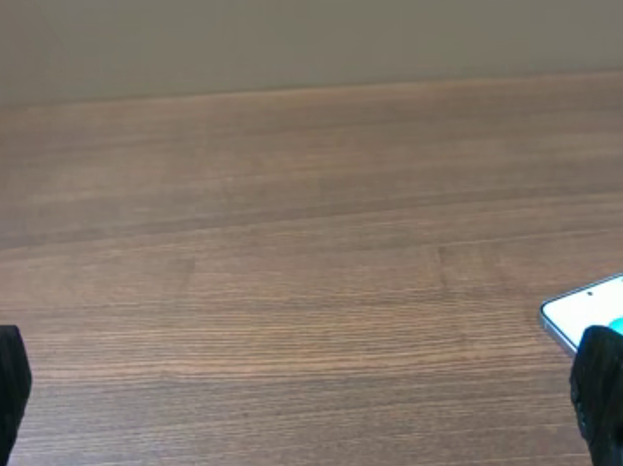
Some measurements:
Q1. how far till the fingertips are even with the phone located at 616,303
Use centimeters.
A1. ~17.3 cm

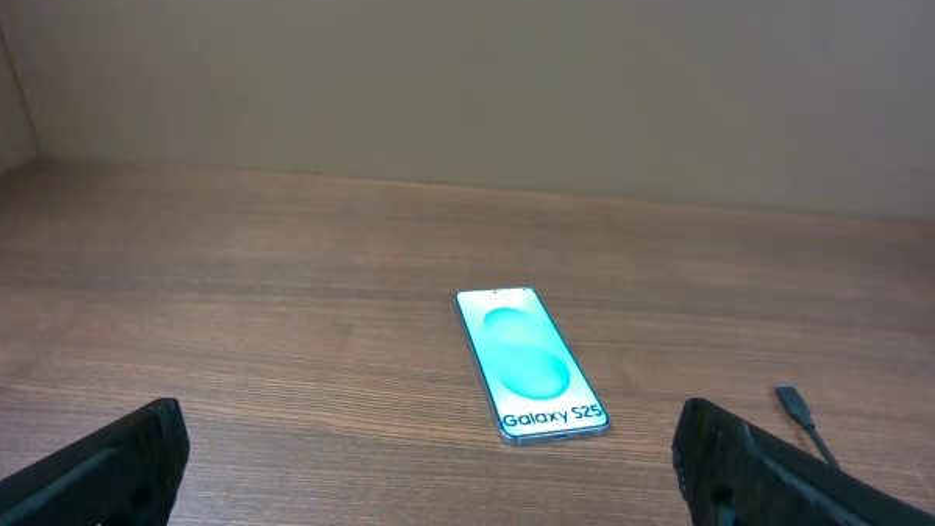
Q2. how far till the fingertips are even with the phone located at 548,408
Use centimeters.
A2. ~16.9 cm

